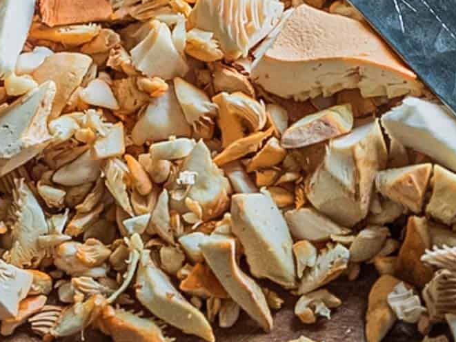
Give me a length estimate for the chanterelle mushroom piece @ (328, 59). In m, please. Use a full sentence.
In real life, the chanterelle mushroom piece @ (328, 59) is about 0.026 m long.

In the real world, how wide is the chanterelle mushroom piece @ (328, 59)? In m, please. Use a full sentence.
The estimated width of the chanterelle mushroom piece @ (328, 59) is 0.014 m.

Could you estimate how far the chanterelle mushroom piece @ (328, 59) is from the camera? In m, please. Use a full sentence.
The z-distance from the camera to the chanterelle mushroom piece @ (328, 59) is 0.276 m.

